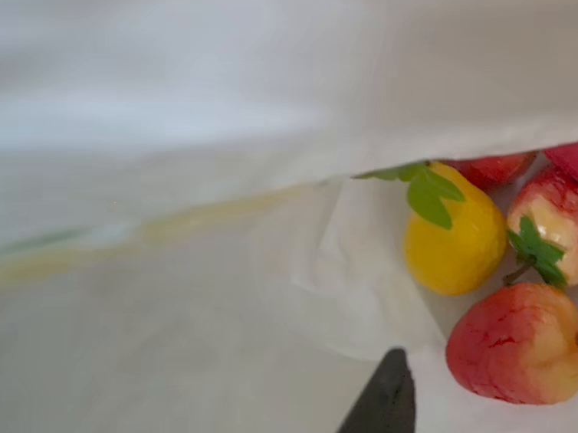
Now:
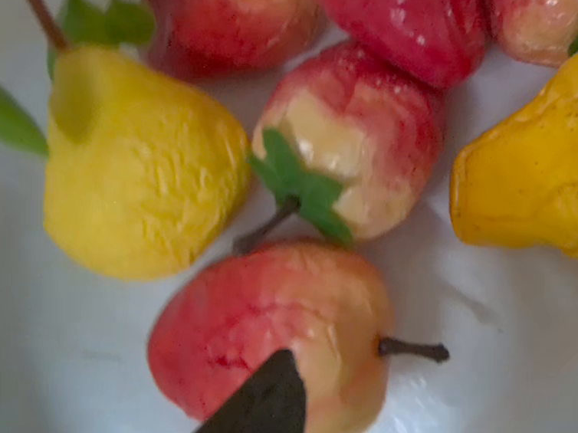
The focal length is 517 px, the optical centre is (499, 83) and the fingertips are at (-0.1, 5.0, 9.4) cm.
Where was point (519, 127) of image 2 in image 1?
out of view
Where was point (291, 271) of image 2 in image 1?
[530, 291]
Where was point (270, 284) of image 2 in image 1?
[521, 297]
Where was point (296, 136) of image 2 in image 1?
[536, 221]
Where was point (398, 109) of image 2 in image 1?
out of view
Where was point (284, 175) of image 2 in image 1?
[528, 243]
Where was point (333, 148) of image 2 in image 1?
[557, 230]
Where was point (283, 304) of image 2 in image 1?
[528, 306]
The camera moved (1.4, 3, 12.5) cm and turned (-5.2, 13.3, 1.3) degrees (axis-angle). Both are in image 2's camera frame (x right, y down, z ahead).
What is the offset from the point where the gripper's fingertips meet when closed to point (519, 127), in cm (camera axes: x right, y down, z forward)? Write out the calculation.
In image 1: out of view, so can't triangulate
Depth ≈ 15.7 cm
Right of the camera = (x - centre x) * depth / focal length = (519 - 499) * 15.7 / 517 = 0.6 cm
Down from the camera = (y - centre y) * depth / focal length = (127 - 83) * 15.7 / 517 = 1.3 cm
Offset = (right, down, depth) - fingertips = (0.6, 1.3, 15.7) - (-0.1, 5.0, 9.4) = (0.7, -3.7, 6.3) cm
Between the fingers? no
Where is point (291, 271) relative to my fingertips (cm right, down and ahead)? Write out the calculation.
In image 1: (530, 291)
Lens distortion: small
Without the rotation = (530, 291) rotated by (5.2, -13.3, -1.3) degrees = (414, 241)
Parallax in x = 414 - 291 = 123 px
Pixels from centre = 414 - 499 = -85 px
Depth = (focal length * move right - pixels from centre * move ahead) / parallax = (517 * 1.4 - (-85) * 12.5) / 123 = (723.8 - (-1062.5)) / 123 = 1786.3 / 123 = 14.5 cm
Right of the camera ≈ -5.9 cm
Down from the camera ≈ 5.0 cm
Offset = (right, down, depth) - fingertips = (-5.9, 5.0, 14.5) - (-0.1, 5.0, 9.4) = (-5.8, 0.0, 5.1) cm
Between the fingers? no
